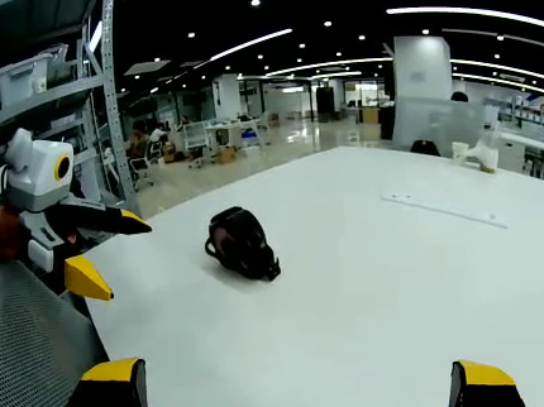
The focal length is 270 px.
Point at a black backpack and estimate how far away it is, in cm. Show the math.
Pixel: (238, 244)
Edge pixels: (220, 212), (253, 279)
Apparent span = sqrt((253 - 220)**2 + (279 - 212)**2) = 75 px
True span ~ 9.9 cm
Distance from the camera = focal length * true span / apparent span = 270 * 9.9 / 75 = 35.6 cm
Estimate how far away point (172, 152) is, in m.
4.763
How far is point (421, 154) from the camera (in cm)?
99.1
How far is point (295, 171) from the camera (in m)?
0.841
